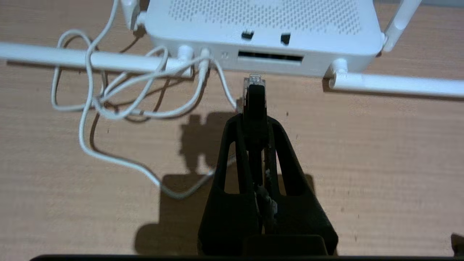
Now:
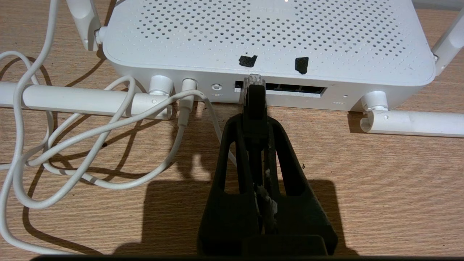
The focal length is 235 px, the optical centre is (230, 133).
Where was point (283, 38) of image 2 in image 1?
[273, 20]
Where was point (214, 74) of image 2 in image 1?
[223, 45]
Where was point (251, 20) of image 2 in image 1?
[250, 7]
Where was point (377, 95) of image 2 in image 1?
[340, 61]
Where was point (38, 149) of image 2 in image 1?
[97, 97]
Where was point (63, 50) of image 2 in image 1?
[108, 30]
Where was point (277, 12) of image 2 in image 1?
[269, 2]
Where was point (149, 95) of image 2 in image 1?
[177, 60]
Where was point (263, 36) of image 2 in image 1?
[258, 19]
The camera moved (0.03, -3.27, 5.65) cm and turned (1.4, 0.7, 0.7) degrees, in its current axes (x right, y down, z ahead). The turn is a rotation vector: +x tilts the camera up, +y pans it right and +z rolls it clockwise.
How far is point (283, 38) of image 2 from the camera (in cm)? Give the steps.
Match in image 1: (273, 20)
Lens distortion: small
With the camera's turn undone = (273, 20) rotated by (-1.4, -0.7, -0.7) degrees = (268, 27)
Shift in x = 268 − 283 = -15 px
Pixels from centre = 268 − 230 = 38 px
Depth = (focal length × move right − pixels from centre × move ahead) / shift = (235 × 0.03 − 38 × 5.65) / (-15) = (7.05 − 214.7) / (-15) = -207.65 / (-15) = 13.8 cm
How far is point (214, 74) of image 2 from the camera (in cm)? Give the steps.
Match in image 1: (223, 45)
Lens distortion: small
With the camera's turn undone = (223, 45) rotated by (-1.4, -0.7, -0.7) degrees = (219, 52)
Shift in y = 52 − 74 = -22 px
Pixels from centre = 52 − 133 = -81 px
Depth = (focal length × move down − pixels from centre × move ahead) / shift = (235 × (-3.27) − (-81) × 5.65) / (-22) = (-768.45 − (-457.65)) / (-22) = -310.8 / (-22) = 14.1 cm
